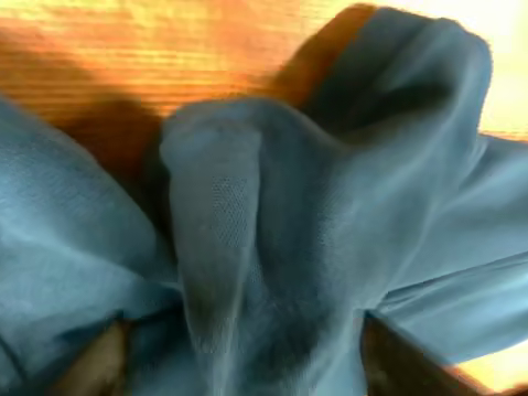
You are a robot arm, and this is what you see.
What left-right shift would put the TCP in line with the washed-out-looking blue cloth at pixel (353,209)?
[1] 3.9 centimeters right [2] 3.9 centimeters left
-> 1
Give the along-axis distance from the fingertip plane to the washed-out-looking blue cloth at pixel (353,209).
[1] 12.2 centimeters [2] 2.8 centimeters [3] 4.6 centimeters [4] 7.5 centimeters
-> 3
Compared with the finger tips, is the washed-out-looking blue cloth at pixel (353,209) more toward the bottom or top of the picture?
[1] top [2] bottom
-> 1
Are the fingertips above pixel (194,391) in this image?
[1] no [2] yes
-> 2
